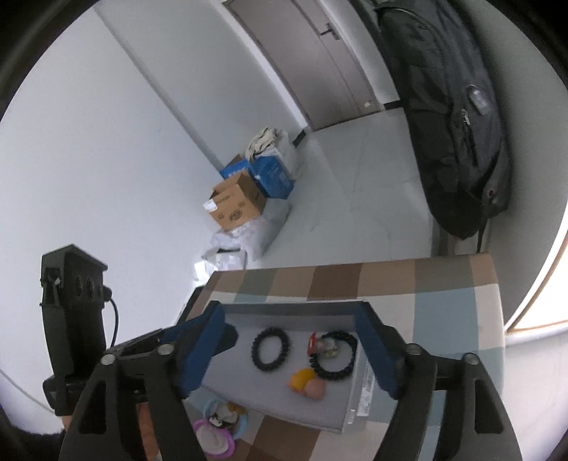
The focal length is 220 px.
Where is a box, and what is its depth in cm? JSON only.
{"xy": [235, 202], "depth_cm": 109.1}
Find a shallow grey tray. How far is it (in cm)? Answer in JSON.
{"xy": [231, 377], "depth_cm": 22.2}
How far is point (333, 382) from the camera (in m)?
0.167
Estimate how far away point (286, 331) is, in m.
0.232
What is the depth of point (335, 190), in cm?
119.0
